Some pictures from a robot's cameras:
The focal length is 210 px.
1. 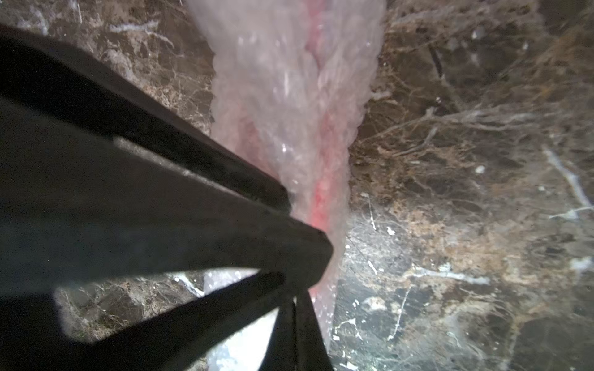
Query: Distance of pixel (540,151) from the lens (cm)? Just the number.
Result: 10.4
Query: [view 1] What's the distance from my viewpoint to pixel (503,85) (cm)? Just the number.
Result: 10.3
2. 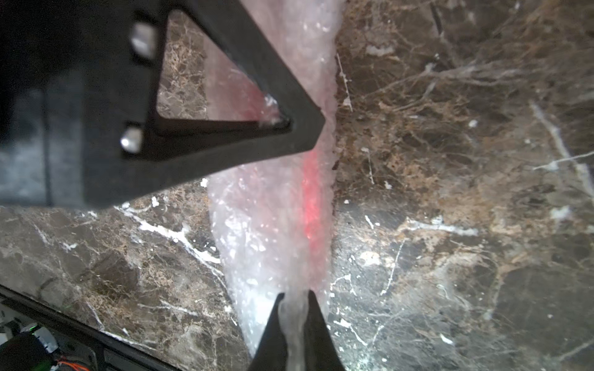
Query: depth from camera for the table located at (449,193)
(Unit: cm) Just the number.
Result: 13.2
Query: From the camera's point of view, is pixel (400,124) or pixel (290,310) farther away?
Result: pixel (400,124)
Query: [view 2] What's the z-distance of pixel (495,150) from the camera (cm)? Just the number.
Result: 12.2
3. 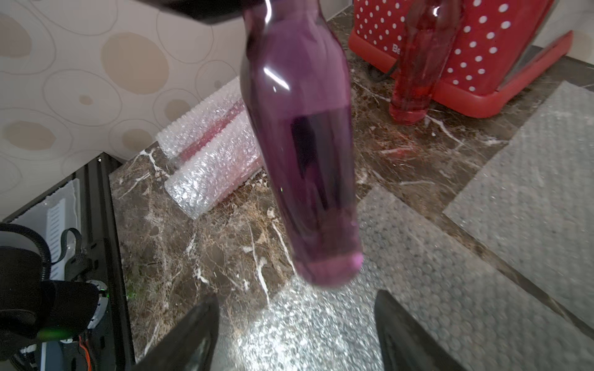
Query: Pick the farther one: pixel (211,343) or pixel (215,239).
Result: pixel (215,239)
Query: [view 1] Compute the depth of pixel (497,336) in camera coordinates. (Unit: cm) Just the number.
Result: 12.9
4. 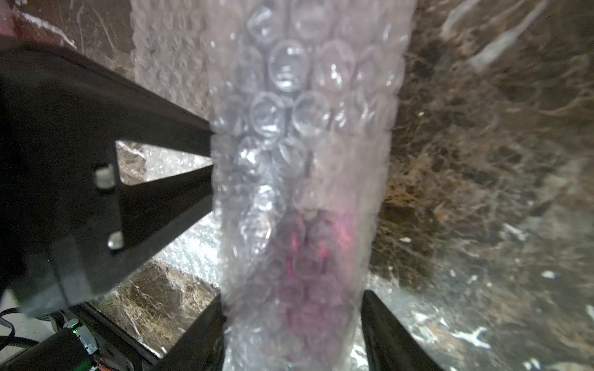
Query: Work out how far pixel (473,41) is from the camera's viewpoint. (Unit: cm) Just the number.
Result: 7.5
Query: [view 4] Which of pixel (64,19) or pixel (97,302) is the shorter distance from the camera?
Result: pixel (64,19)
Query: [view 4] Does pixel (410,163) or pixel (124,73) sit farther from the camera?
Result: pixel (124,73)
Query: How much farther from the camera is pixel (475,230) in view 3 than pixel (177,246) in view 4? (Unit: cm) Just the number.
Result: 6.3
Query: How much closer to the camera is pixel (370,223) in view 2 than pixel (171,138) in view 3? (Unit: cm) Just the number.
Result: 19.1
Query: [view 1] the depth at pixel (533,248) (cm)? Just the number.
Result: 11.4
